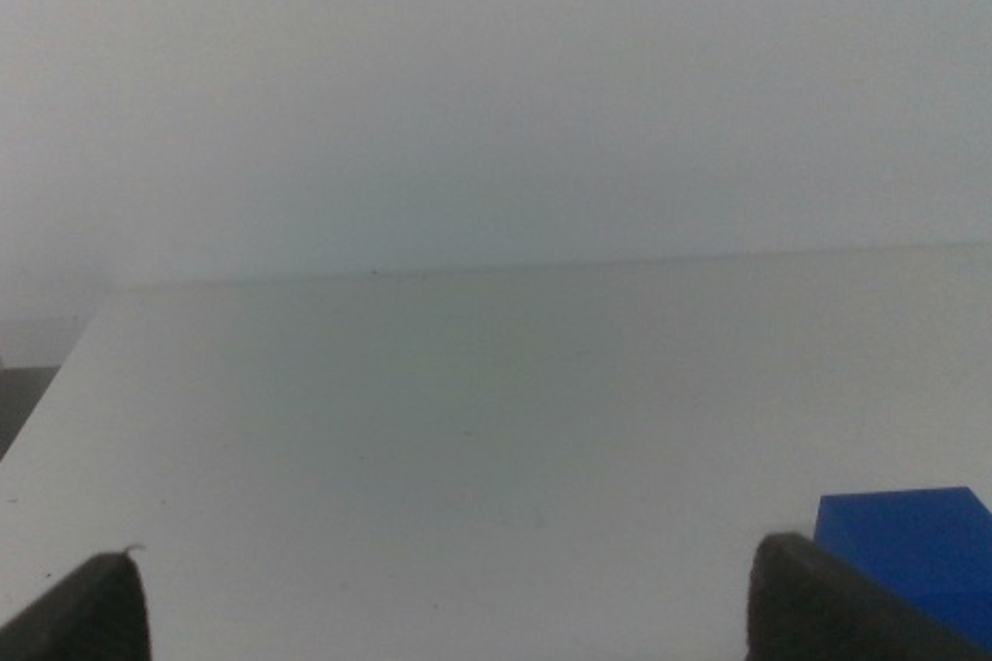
Along the approach direction, how far must the gripper still advance to reach the blue cube?
A) 3.2 cm B) 5.5 cm C) 9.3 cm D) 15.8 cm
D) 15.8 cm
Side offset from my fingertips to the blue cube?
A) left by 15.1 cm B) right by 15.1 cm
B) right by 15.1 cm
